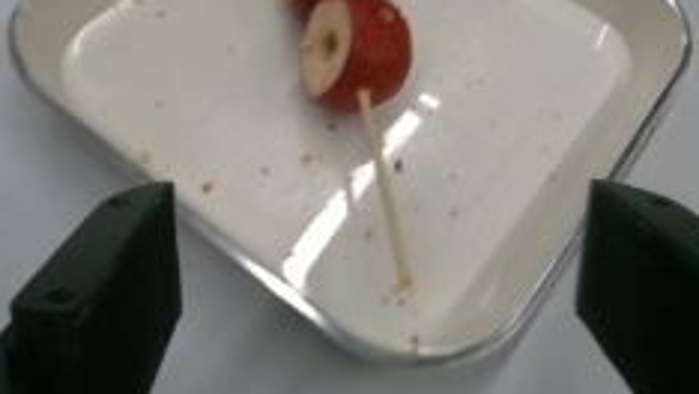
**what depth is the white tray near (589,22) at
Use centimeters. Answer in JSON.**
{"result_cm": 21.0}

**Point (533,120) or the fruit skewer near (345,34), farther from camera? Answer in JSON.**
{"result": "point (533,120)"}

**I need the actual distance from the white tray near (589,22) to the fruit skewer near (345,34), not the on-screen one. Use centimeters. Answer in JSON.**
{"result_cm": 9.3}

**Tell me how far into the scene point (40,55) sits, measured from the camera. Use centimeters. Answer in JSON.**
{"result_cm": 16.7}

